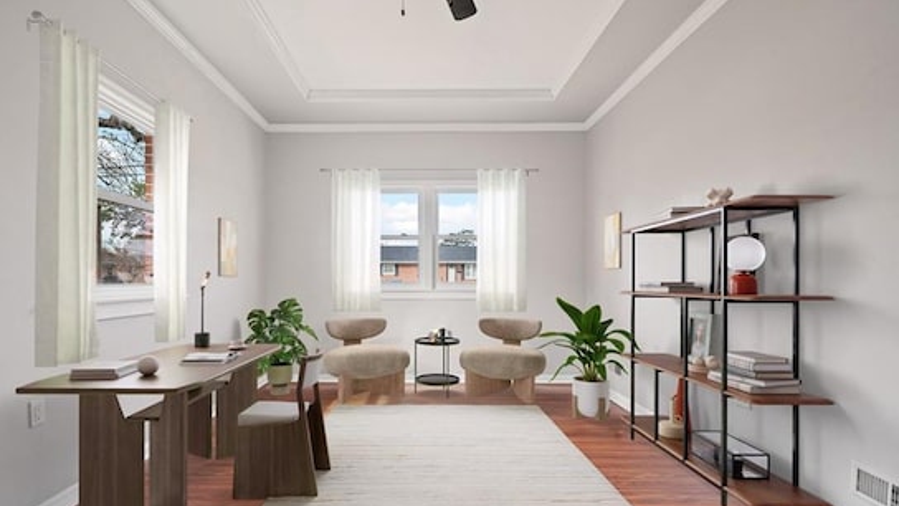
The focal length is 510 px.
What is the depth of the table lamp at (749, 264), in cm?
243.4
